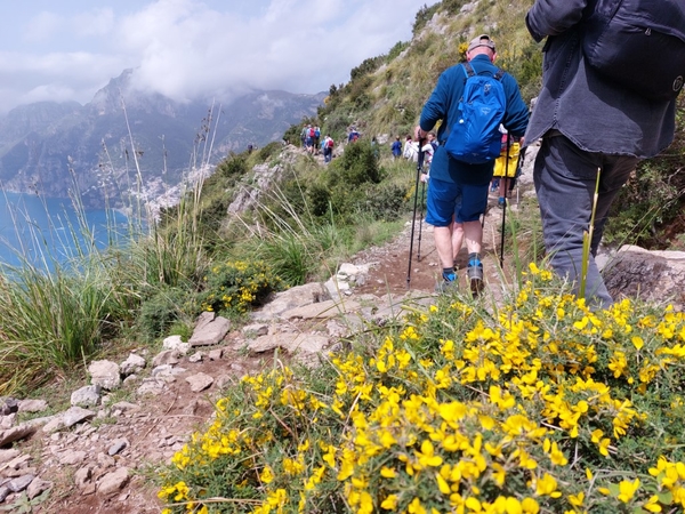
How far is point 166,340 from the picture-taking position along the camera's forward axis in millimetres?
3125

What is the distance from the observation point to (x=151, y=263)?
3863 mm

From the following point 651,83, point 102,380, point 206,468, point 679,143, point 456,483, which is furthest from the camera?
point 679,143

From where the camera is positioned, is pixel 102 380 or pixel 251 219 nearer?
pixel 102 380

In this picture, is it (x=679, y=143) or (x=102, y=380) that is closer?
(x=102, y=380)

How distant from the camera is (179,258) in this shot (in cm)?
395

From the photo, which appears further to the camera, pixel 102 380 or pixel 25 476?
pixel 102 380

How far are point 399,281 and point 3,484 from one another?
3.32 m

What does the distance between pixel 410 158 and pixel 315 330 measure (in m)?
8.13

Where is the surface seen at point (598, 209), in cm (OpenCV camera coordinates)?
(126, -23, 200)

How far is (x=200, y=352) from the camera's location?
9.62 ft

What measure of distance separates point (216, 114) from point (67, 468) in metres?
3.47

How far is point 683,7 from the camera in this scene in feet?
4.57

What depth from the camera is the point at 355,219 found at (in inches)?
259

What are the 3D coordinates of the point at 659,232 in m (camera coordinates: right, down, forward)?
(2.81, -0.22, 3.60)

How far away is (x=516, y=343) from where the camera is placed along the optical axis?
3.57 feet

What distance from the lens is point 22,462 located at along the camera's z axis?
78.6 inches

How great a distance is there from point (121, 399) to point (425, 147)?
7.99 meters

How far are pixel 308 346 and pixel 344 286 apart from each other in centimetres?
159

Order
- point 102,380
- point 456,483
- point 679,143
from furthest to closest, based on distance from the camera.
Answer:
point 679,143
point 102,380
point 456,483

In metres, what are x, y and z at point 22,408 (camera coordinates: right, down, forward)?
(-2.06, 0.97, 2.60)

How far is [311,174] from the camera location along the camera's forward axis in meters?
10.5

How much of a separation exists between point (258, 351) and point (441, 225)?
1.58 metres
